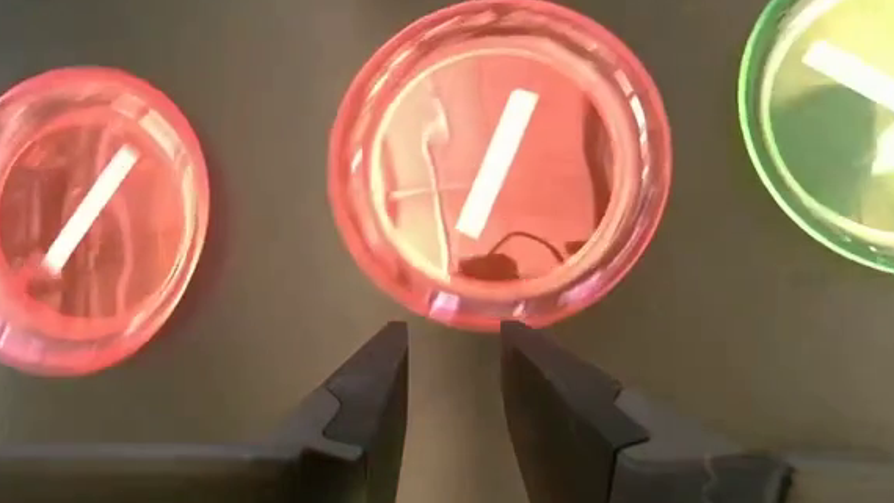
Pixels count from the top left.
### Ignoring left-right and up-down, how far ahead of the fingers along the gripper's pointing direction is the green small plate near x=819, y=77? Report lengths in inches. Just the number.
6.1

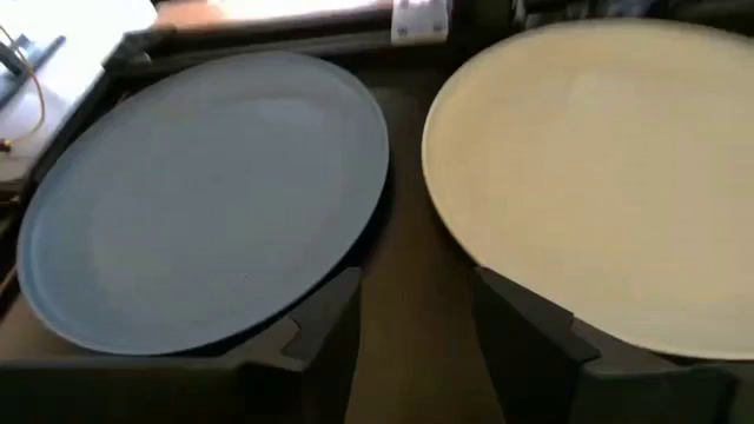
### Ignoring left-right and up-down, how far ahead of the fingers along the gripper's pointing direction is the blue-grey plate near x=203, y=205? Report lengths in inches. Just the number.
6.5

